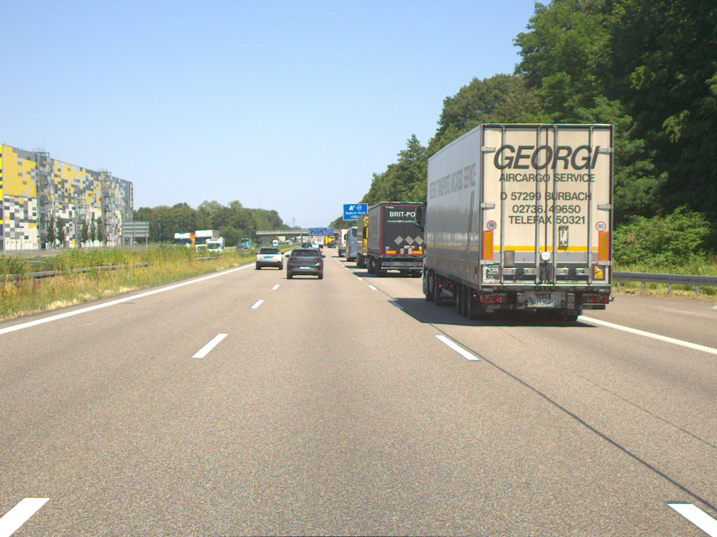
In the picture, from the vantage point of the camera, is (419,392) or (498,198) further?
(498,198)

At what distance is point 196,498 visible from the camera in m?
9.13

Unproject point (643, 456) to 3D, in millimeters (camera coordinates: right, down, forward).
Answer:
(2077, 1364, 11230)

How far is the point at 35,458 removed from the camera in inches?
426

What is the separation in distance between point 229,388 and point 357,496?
7.13 m

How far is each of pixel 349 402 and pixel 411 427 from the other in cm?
189

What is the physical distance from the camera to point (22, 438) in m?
12.0

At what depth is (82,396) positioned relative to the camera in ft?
49.5

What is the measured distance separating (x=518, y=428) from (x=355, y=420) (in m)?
1.49

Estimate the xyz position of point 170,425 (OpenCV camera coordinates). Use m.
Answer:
(-1.58, 1.32, 12.91)

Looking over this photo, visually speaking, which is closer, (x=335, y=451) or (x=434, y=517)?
(x=434, y=517)

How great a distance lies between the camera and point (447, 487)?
9.56 meters

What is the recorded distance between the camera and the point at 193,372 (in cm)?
1816

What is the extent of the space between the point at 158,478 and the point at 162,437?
1952 mm

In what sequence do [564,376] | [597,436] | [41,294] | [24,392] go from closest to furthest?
1. [597,436]
2. [24,392]
3. [564,376]
4. [41,294]

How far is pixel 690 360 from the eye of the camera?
20.8 m

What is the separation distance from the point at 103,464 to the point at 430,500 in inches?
105

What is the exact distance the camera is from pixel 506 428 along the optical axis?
1277cm

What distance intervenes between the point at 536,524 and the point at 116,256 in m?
51.1

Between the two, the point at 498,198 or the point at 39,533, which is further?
the point at 498,198

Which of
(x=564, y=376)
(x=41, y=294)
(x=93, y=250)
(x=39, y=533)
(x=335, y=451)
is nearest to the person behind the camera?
(x=39, y=533)

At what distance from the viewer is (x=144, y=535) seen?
26.0 feet

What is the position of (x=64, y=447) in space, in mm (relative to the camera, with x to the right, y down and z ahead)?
(-2183, 1322, 11367)
